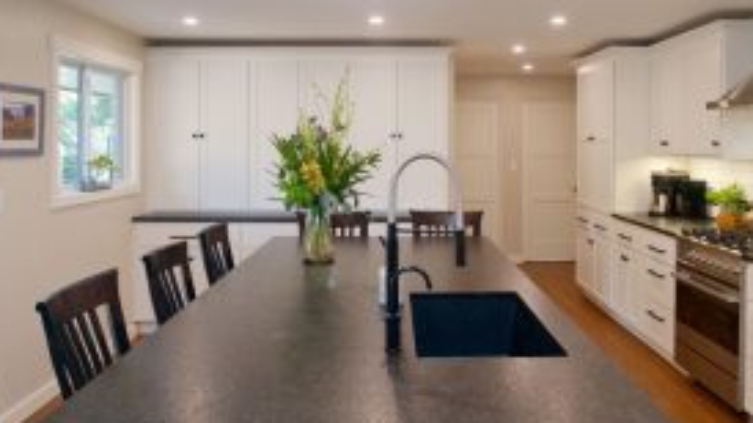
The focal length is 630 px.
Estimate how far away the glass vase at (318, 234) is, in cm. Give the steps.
Edge pixels: (318, 213), (318, 264)
Physical size ≈ 22.7 cm
Size in pixels = 264 - 213 = 51 px
Depth = focal length × physical size / size in pixels = 630 × 22.7 / 51 = 280.4 cm
